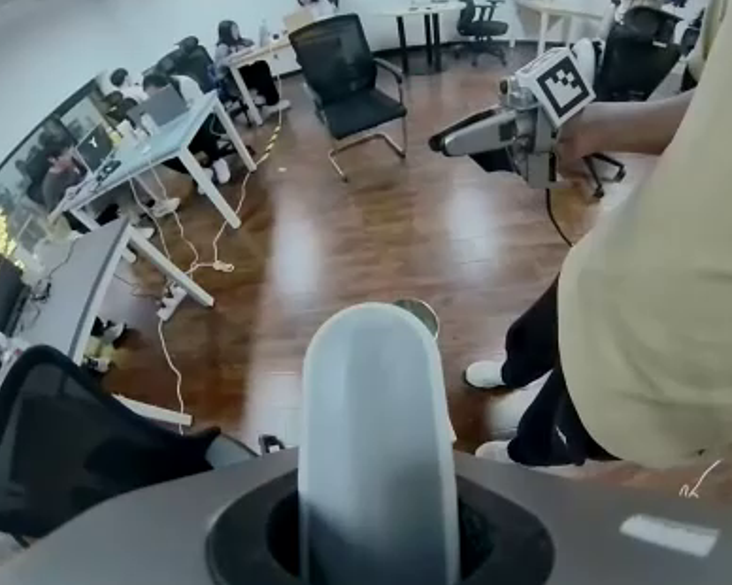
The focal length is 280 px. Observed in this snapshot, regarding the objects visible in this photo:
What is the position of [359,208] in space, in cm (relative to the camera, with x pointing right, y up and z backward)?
(-4.2, 54.0, -179.0)

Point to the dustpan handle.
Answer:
[376,395]

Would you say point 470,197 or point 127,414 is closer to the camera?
point 127,414

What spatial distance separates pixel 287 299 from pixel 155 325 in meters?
1.00

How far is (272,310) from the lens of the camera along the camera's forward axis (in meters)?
1.52

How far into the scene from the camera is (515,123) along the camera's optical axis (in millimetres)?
269

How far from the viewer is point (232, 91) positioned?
8.313 feet

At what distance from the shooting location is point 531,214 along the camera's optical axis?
5.004 feet

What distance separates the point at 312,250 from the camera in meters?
1.68

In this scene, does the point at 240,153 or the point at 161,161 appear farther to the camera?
the point at 240,153

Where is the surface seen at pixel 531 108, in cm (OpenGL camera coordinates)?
(18.1, 20.4, -25.8)

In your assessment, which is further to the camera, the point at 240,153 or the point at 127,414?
the point at 240,153

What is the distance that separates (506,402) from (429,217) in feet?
3.57

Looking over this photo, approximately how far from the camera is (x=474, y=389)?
1.13 metres

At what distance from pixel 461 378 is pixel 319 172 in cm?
175.4

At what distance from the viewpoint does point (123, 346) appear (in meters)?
1.62

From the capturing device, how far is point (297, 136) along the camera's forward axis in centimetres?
246.2

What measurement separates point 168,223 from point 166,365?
1386mm
